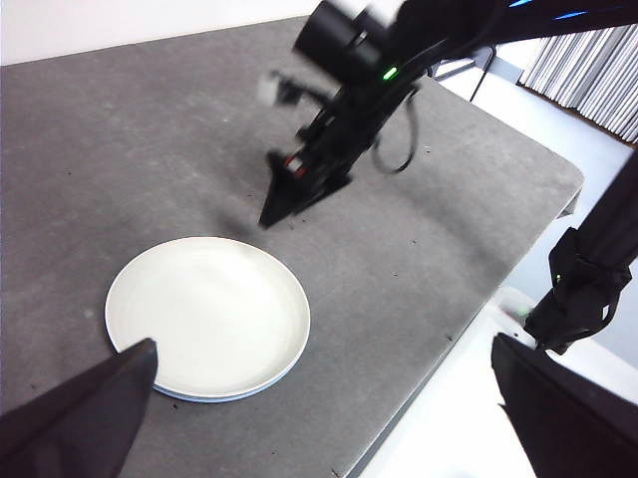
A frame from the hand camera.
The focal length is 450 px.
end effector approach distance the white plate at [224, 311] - 0.338 m.
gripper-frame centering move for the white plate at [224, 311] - Left 0.114 m, then down 0.180 m.
